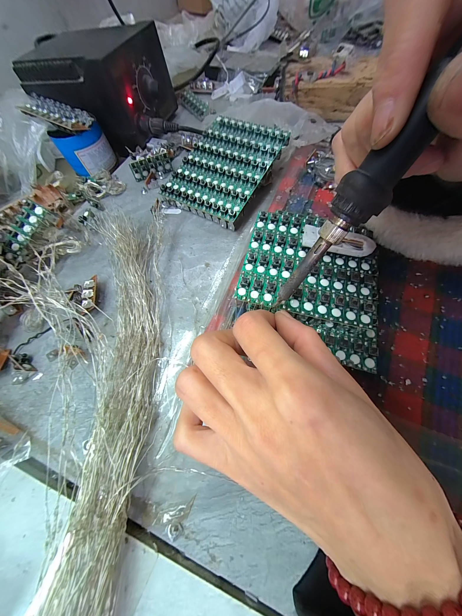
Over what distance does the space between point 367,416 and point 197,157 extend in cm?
27.6

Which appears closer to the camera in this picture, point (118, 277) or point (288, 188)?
point (118, 277)

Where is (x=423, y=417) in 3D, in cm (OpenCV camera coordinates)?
(13.1, 7.4, 13.9)

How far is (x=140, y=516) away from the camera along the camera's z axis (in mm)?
124

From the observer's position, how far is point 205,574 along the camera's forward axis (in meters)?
0.114

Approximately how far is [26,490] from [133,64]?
0.399 metres

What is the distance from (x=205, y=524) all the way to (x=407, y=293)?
22.6cm

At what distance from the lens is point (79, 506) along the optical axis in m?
0.105

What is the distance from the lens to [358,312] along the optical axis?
141mm

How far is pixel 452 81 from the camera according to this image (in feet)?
0.200

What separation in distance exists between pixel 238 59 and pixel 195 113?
149 mm

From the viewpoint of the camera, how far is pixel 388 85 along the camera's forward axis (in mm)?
72

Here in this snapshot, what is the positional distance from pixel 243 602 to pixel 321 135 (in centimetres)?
38.9

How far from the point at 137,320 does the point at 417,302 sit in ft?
0.768

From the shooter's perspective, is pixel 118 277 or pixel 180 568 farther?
pixel 118 277

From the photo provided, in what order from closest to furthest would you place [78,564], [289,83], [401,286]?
[78,564]
[401,286]
[289,83]

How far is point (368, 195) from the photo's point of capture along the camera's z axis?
0.088 metres

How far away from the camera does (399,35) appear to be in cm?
6.6

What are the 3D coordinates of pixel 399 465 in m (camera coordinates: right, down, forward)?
(0.058, 0.054, 0.071)

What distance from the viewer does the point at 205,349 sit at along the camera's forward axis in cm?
9.5

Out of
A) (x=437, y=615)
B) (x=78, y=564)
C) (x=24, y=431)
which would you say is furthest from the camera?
(x=24, y=431)

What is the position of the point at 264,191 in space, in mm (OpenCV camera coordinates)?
(39, -134, 235)
